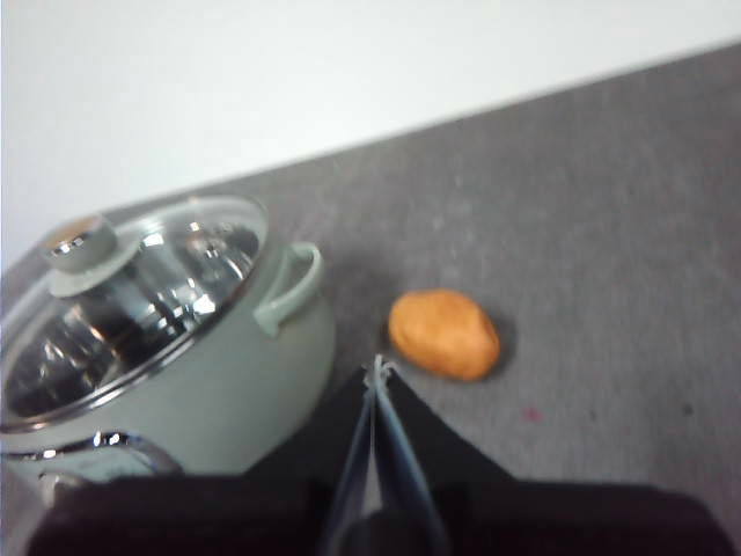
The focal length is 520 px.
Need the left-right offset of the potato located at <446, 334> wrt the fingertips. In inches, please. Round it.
Right by 2 inches
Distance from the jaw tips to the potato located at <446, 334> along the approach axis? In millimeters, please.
About 204 millimeters
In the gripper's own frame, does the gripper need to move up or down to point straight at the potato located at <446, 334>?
Down
